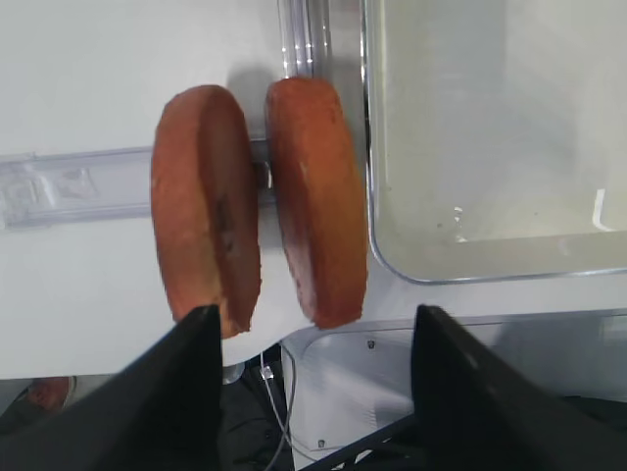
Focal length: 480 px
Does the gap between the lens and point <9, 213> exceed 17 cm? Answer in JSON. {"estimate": true}
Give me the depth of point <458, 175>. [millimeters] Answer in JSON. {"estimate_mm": 236}
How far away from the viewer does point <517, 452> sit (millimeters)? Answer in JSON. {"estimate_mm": 63}
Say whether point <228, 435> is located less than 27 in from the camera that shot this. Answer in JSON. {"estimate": false}
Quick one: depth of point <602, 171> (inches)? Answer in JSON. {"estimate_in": 9.1}
